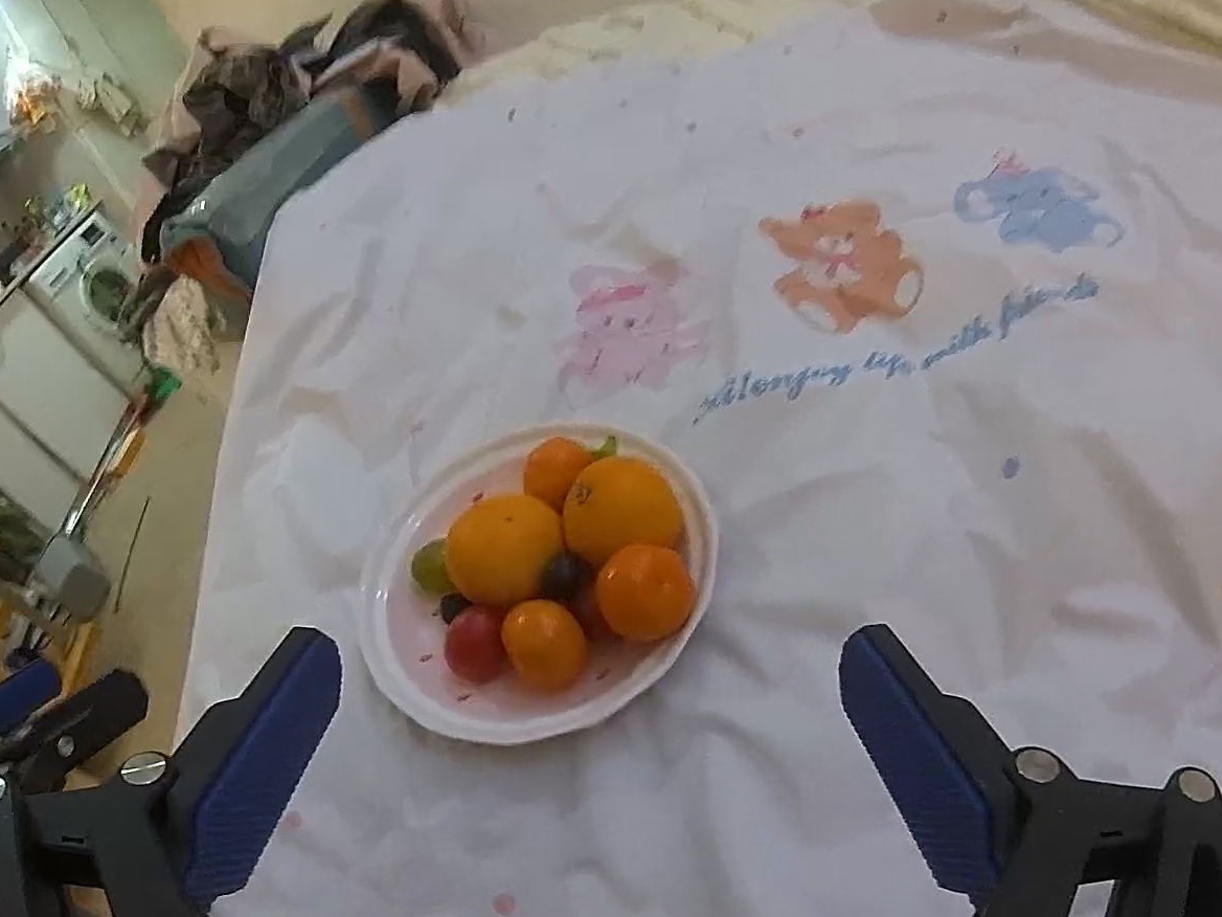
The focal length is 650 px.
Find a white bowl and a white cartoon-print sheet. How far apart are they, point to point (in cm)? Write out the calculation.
White bowl: at (403, 633), depth ≈ 33.7 cm
White cartoon-print sheet: at (1036, 340), depth ≈ 28.8 cm
Offset across the image ≈ 38.3 cm
Depth offset = 33.7 - 28.8 = 4.9 cm
Distance = sqrt(offset across the image^2 + depth offset^2) = sqrt(38.3^2 + 4.9^2) = 38.6 cm
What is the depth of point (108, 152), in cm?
214.9
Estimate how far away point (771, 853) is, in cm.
20.3
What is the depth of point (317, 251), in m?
0.58
